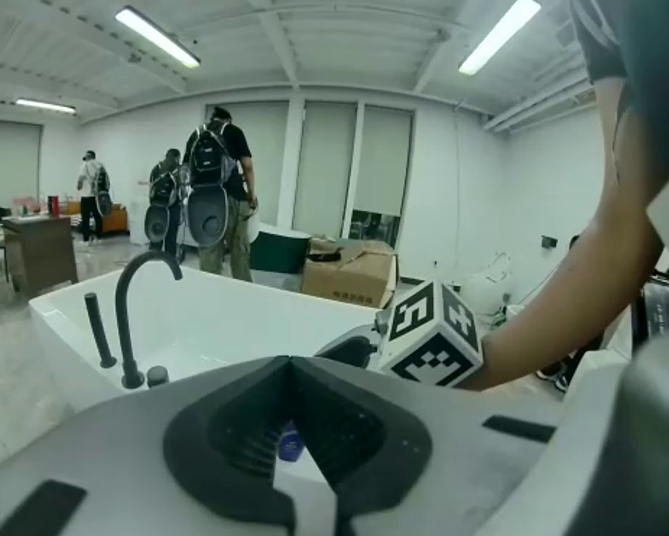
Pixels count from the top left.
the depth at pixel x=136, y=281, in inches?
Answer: 33.6 in.
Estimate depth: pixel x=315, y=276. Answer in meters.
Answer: 2.104 m.
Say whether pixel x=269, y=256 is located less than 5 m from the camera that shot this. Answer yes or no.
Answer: Yes.
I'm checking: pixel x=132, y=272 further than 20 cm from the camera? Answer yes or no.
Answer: Yes.
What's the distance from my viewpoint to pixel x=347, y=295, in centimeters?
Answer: 218.1 cm.
